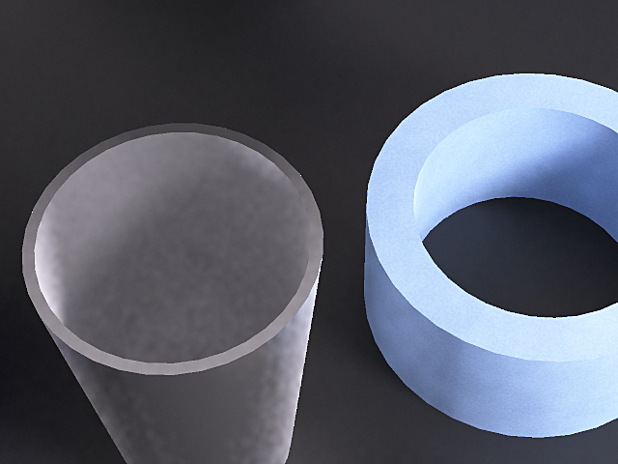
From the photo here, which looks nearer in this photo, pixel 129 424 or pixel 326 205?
pixel 129 424

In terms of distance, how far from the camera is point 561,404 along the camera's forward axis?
402mm

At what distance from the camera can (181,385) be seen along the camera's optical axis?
1.044ft

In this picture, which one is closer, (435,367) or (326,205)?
(435,367)

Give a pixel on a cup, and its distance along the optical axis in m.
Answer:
[181, 289], 0.401 m

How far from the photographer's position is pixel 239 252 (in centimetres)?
38.4

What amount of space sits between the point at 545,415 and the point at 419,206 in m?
0.08

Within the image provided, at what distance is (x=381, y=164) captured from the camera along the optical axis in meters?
0.42

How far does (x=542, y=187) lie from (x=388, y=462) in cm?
11.1

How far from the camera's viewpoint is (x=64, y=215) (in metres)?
0.35

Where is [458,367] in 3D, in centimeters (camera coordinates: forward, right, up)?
(39.7, 4.3, -3.9)

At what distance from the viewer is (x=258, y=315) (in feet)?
1.31

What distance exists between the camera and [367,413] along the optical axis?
425mm

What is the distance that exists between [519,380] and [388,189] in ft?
0.23

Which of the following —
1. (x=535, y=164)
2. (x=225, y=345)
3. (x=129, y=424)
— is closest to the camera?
(x=129, y=424)

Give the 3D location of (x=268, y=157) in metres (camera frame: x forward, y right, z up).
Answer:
(0.346, -0.010, 0.019)

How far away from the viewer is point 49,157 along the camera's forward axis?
0.48m

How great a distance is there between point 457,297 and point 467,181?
0.07 metres
